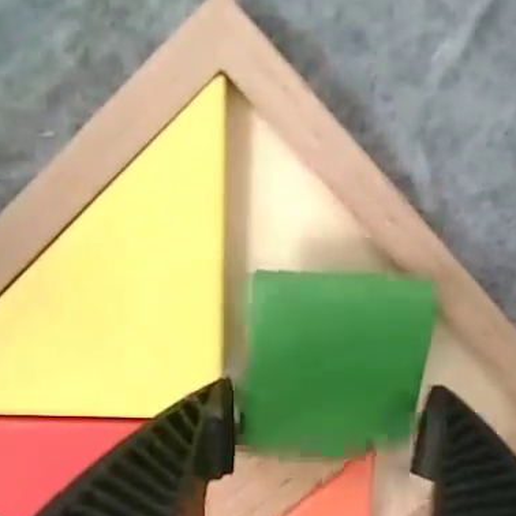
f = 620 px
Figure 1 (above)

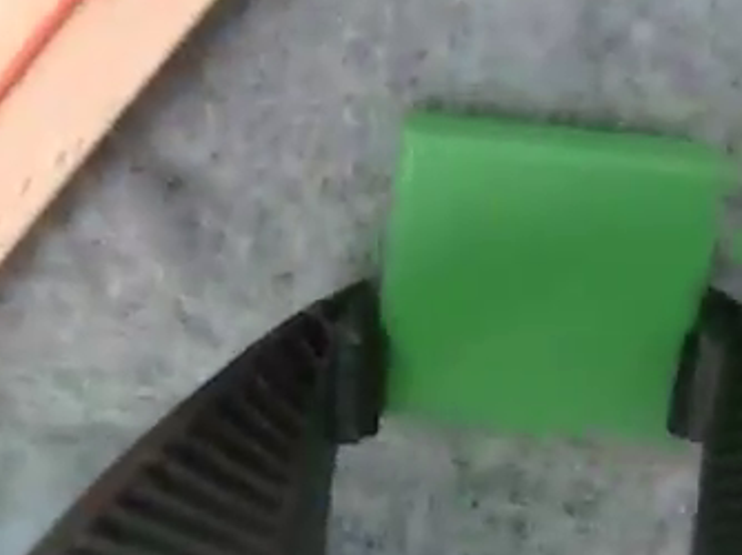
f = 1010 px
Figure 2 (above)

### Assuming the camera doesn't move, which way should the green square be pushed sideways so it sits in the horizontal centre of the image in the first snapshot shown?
left

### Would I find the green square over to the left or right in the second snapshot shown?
right

